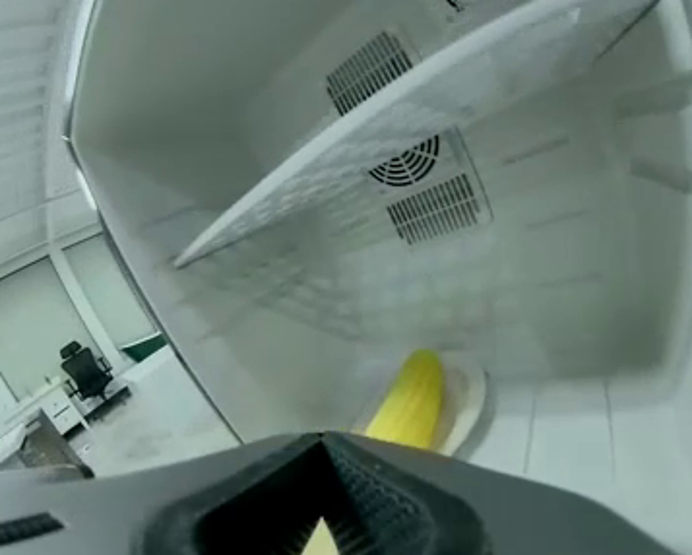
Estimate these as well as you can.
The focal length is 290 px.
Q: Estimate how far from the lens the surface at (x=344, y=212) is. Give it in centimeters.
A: 33.8 centimeters
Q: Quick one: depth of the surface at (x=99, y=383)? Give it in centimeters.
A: 352.2 centimeters
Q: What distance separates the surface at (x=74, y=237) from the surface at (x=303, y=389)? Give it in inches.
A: 227.1 inches
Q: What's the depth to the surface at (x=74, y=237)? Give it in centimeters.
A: 381.7 centimeters
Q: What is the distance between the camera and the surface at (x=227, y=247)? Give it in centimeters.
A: 30.3 centimeters
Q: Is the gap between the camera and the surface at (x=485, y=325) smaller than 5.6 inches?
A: No
